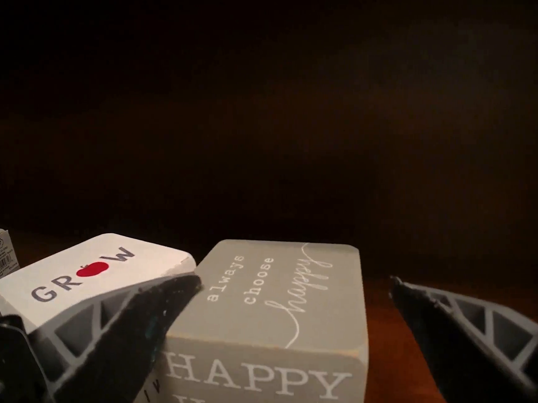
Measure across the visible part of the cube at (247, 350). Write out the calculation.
Actual size ≈ 6.0 cm
Opposite edges: (165, 342), (367, 362)
Size in pixels = √((367 − 165)² + (362 − 342)²) = 203 px
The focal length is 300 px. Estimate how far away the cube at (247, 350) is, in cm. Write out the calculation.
Distance = focal length × actual size / size in pixels = 300 × 6.0 / 203 = 8.9 cm
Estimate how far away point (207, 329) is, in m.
0.089
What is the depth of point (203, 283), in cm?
11.3
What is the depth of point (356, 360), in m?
0.083
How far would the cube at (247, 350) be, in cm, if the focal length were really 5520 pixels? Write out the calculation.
Distance = focal length × actual size / size in pixels = 5520 × 6.0 / 203 = 163.2 cm
